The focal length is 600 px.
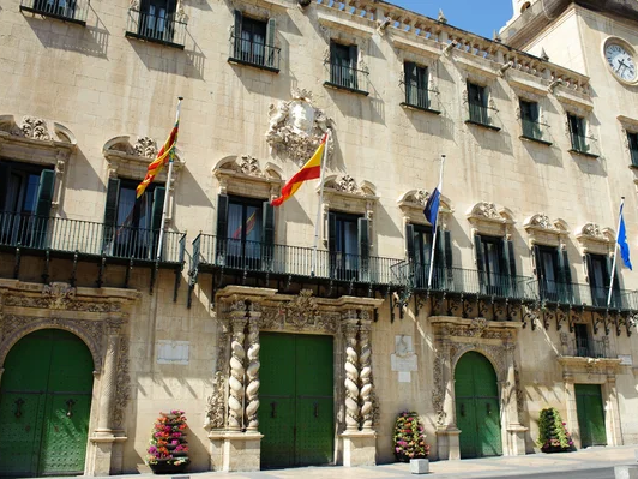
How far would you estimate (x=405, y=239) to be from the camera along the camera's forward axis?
20.9 meters

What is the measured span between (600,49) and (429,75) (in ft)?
36.1

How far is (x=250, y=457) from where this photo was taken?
53.3ft

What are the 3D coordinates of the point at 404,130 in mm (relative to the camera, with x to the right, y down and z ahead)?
(3199, -4070, 22373)

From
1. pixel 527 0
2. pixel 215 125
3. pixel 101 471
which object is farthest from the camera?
pixel 527 0

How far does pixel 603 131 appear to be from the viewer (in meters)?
27.7

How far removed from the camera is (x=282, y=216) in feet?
63.0

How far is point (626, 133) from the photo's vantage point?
93.2 ft

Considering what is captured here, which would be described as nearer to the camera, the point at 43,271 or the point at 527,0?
the point at 43,271

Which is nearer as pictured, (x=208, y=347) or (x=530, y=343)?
(x=208, y=347)

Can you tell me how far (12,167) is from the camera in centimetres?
1625

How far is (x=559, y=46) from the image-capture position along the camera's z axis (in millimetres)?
29806

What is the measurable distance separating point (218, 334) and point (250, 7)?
37.2ft

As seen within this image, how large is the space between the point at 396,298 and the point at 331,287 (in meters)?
2.55

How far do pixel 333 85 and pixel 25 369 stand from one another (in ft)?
43.2

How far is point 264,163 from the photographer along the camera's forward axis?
63.8 feet

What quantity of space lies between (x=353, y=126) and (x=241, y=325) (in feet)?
27.7

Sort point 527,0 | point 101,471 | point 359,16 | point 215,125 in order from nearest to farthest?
point 101,471 → point 215,125 → point 359,16 → point 527,0

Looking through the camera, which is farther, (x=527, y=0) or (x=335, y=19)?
(x=527, y=0)

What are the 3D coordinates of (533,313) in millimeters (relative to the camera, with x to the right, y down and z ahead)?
(7861, 2731, 21926)

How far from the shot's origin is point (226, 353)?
17124 mm

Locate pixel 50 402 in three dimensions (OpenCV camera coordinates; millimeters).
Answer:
(-6718, 4090, 15237)

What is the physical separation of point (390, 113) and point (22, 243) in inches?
518
